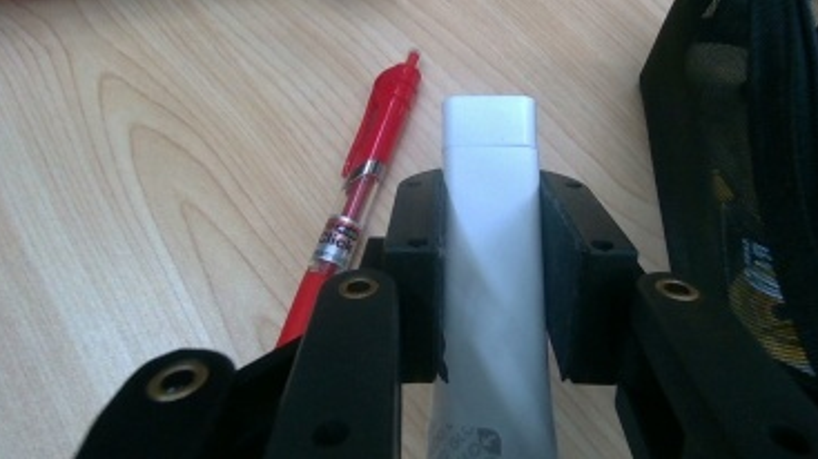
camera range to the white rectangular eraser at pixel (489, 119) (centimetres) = 11.1
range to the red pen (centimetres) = 18.1
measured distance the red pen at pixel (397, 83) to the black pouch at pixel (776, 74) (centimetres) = 11.8
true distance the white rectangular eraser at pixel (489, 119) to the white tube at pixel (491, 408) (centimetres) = 6.1
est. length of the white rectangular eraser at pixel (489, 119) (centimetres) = 2.0
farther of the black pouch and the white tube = black pouch
